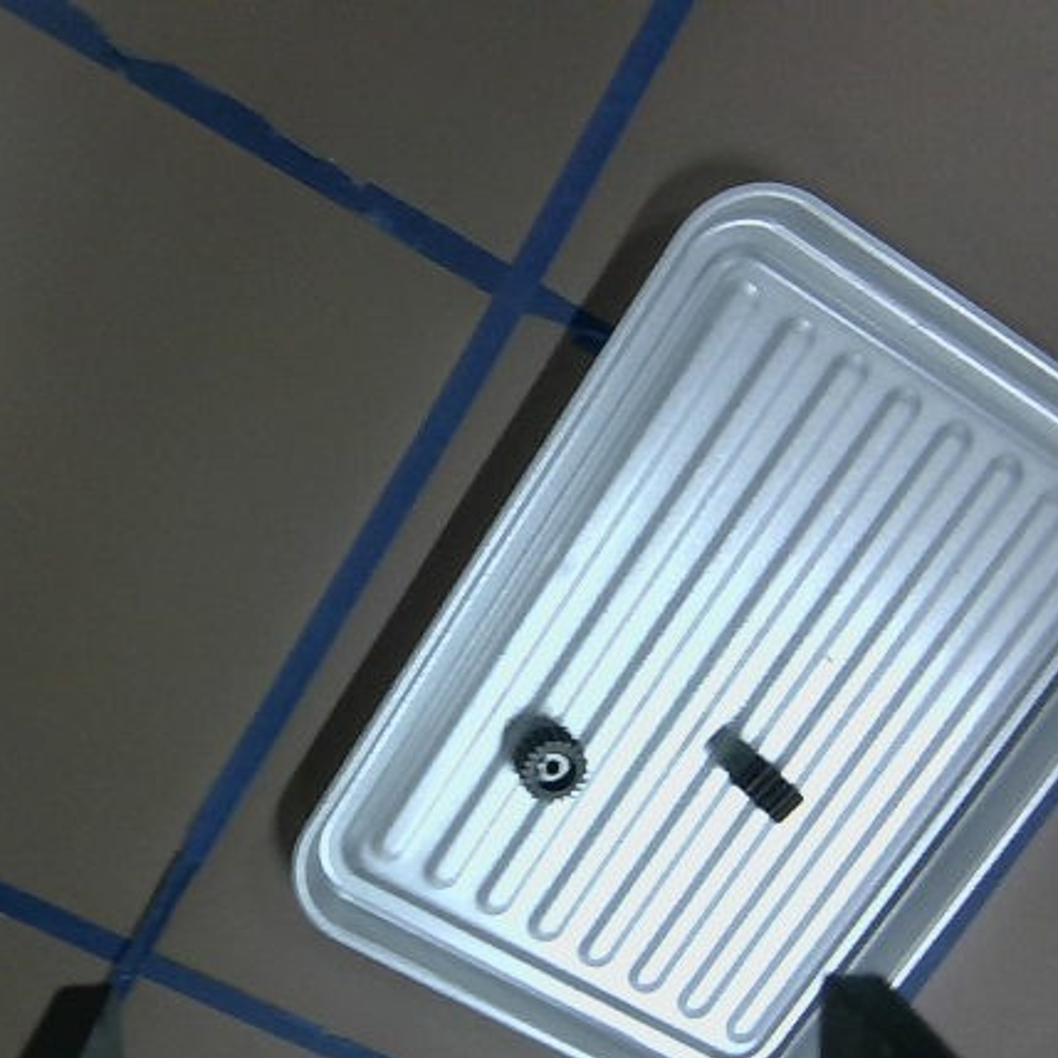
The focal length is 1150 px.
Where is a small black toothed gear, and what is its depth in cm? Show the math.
Location: (547, 755)
Edges: (522, 734), (574, 787)
Span in pixels = √((574 − 522)² + (787 − 734)²) = 74 px
Physical span ≈ 2.3 cm
Distance = focal length × physical span / span in pixels = 1150 × 2.3 / 74 = 35.7 cm
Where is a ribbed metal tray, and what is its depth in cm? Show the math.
Location: (821, 520)
Edges: (532, 1035), (992, 323)
Span in pixels = √((992 − 532)² + (1035 − 323)²) = 848 px
Physical span ≈ 25.8 cm
Distance = focal length × physical span / span in pixels = 1150 × 25.8 / 848 = 35.0 cm
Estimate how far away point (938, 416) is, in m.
0.341
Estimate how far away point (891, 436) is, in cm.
34.2
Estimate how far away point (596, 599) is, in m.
0.349
